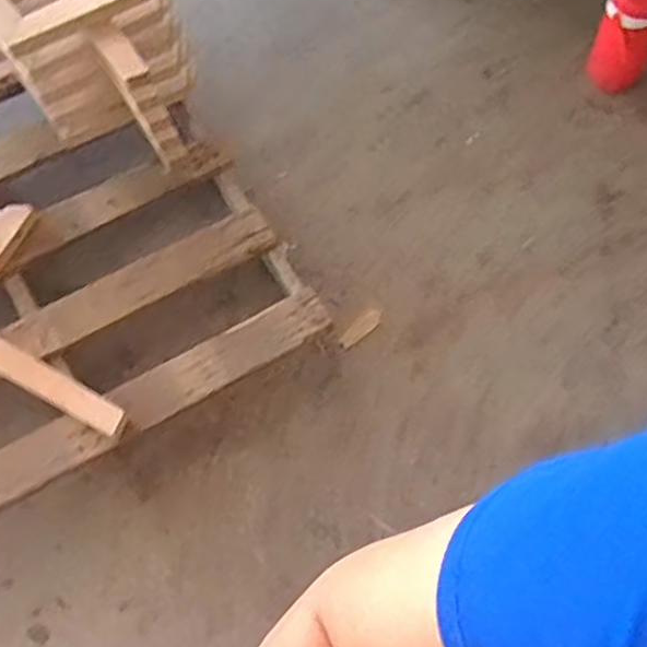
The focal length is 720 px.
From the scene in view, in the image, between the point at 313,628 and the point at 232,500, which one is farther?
the point at 232,500

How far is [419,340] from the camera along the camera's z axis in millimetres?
1396

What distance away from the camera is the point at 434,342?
4.580 feet

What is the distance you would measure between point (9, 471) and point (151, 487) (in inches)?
9.28

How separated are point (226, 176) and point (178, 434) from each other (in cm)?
51.7

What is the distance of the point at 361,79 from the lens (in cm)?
164.0

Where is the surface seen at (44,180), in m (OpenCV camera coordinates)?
(-0.553, -0.277, 1.490)

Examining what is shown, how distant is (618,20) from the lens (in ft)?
4.594

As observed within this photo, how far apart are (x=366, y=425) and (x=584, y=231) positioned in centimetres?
61.6

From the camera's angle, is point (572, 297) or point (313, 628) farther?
point (572, 297)

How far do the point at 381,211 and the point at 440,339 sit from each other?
0.319 metres

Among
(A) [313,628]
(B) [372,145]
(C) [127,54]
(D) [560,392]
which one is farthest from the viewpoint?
(B) [372,145]

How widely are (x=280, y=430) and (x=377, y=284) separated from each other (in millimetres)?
340

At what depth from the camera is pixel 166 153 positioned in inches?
56.65

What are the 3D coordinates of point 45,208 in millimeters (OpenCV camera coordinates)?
(-530, -214, 1429)

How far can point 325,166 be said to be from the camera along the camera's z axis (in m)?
1.562

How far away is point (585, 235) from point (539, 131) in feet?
0.795

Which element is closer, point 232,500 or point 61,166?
point 232,500

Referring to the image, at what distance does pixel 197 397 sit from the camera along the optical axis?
1.262 metres

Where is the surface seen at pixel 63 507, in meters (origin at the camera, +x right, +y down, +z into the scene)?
(-0.468, 0.339, 1.301)

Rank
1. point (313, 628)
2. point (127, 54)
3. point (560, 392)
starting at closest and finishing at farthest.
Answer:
point (313, 628) < point (127, 54) < point (560, 392)

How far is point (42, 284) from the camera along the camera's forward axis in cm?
144.0

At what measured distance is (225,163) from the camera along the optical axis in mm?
1443
